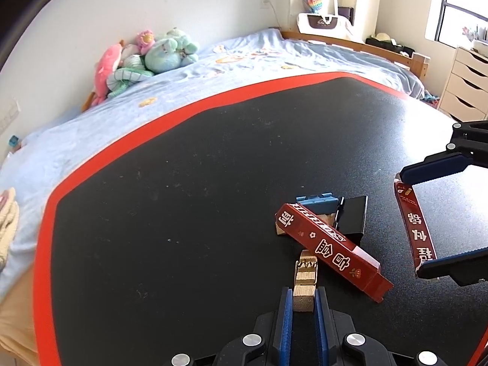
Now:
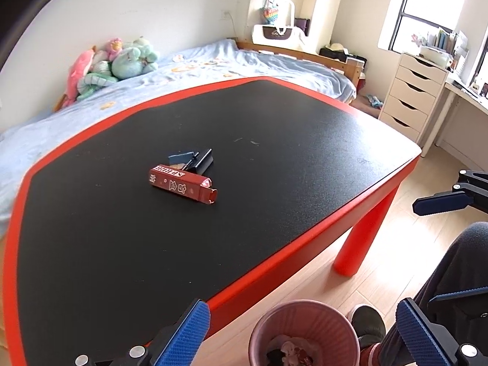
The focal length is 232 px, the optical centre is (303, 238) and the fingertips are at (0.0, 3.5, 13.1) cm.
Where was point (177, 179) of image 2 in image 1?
[334, 244]
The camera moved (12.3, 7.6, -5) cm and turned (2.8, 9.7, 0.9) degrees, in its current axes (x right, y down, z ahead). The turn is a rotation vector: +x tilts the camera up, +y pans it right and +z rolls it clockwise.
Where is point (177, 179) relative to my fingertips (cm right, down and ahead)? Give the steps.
Match in image 1: (334, 244)
Lens distortion: too large to triangulate
Depth by eye ≈ 21.0 cm
Right of the camera ≈ -13.2 cm
Down from the camera ≈ -6.1 cm
Offset = (right, down, depth) - fingertips = (-13.2, -6.1, 21.0) - (0.0, 3.5, 13.1) = (-13.2, -9.6, 7.9) cm
Between the fingers? no
